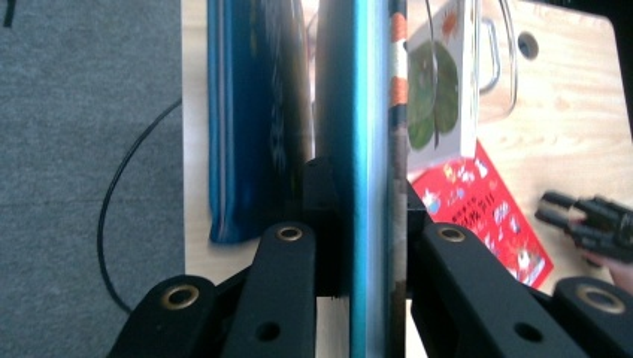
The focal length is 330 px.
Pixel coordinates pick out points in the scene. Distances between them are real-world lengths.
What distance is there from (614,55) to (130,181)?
3.786 feet

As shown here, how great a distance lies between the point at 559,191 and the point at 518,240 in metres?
0.139

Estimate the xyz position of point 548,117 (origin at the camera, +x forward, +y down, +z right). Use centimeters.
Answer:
(54.7, -10.5, 39.5)

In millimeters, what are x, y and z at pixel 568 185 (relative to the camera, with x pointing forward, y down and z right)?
(543, 11, 425)

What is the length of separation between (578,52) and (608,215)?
32.7 cm

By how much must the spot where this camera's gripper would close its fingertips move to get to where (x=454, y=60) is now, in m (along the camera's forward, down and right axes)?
(0.212, -0.121, 0.128)

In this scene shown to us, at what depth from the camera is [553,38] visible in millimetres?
576

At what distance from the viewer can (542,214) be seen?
0.496 m

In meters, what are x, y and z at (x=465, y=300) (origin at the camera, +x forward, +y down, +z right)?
(0.056, 0.021, 0.026)

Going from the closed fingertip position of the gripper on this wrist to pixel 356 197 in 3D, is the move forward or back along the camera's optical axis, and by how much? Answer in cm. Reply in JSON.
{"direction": "back", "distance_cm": 4.3}

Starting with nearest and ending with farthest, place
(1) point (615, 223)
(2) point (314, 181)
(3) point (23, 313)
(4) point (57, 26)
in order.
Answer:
(2) point (314, 181), (1) point (615, 223), (3) point (23, 313), (4) point (57, 26)

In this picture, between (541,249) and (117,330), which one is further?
(117,330)

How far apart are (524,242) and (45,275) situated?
104.3cm

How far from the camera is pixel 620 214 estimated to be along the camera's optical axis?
1.471 feet

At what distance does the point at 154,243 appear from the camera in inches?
35.04

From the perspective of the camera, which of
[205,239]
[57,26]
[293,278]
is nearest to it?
[293,278]

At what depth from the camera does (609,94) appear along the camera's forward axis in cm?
61.4

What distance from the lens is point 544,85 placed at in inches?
21.74

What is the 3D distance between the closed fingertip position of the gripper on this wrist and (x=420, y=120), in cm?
28.5

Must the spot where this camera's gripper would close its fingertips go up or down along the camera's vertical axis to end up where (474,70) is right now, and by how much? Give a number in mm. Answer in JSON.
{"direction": "up", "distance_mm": 107}

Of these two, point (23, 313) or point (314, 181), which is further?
point (23, 313)

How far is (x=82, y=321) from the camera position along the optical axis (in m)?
0.814

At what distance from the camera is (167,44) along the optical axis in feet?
3.174

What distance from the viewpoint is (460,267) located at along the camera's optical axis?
0.064m

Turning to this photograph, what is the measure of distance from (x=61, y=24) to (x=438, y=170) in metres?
1.052

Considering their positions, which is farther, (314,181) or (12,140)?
(12,140)

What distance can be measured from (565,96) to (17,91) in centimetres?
123.6
